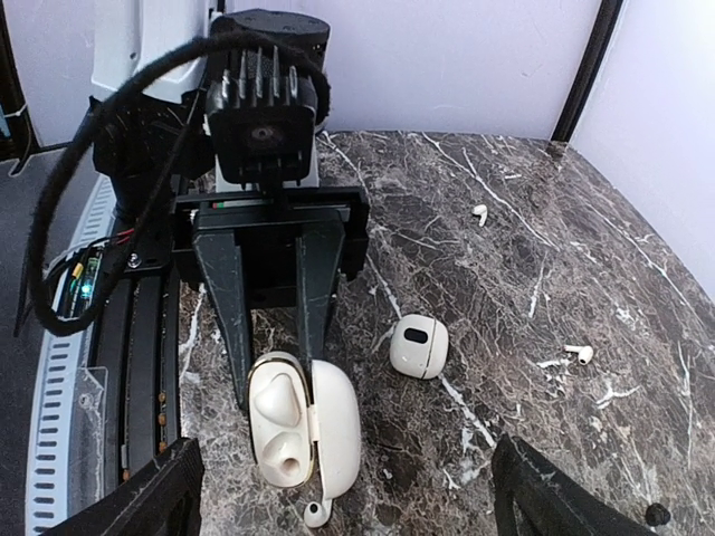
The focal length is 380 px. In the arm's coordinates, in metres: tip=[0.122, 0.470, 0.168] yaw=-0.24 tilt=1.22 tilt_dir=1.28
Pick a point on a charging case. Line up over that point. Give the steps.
Charging case: at (298, 434)
Where the gripper would land: (336, 486)
Gap right in the picture ≈ -0.013 m
Gap up in the picture ≈ 0.019 m
Picture right, in the arm's axes = (cos(yaw), sin(yaw)) = (cos(-0.24), sin(-0.24)) = (0.971, -0.238)
Picture up, in the arm's axes = (-sin(yaw), cos(yaw)) = (0.238, 0.971)
Move = gap right × picture right + gap up × picture up = -0.013 × (0.971, -0.238) + 0.019 × (0.238, 0.971) = (-0.008, 0.022) m
Goal = tip + move = (0.122, 0.470) + (-0.008, 0.022) = (0.114, 0.492) m
Distance to move = √((-0.008)² + 0.022²) = 0.023 m
Lined up before moving (within 0.02 m)? 0.023 ≥ 0.02, so no
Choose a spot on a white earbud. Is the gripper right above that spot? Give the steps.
White earbud: at (584, 352)
Where the gripper would land: (336, 486)
Gap right in the picture ≈ 0.243 m
Gap up in the picture ≈ 0.131 m
Picture right, in the arm's axes = (cos(yaw), sin(yaw)) = (cos(-0.24), sin(-0.24)) = (0.971, -0.238)
Picture up, in the arm's axes = (-sin(yaw), cos(yaw)) = (0.238, 0.971)
Move = gap right × picture right + gap up × picture up = 0.243 × (0.971, -0.238) + 0.131 × (0.238, 0.971) = (0.267, 0.069) m
Goal = tip + move = (0.122, 0.470) + (0.267, 0.069) = (0.389, 0.539) m
Distance to move = √(0.267² + 0.069²) = 0.276 m
Lined up (within 0.02 m)? 0.276 ≥ 0.02, so no
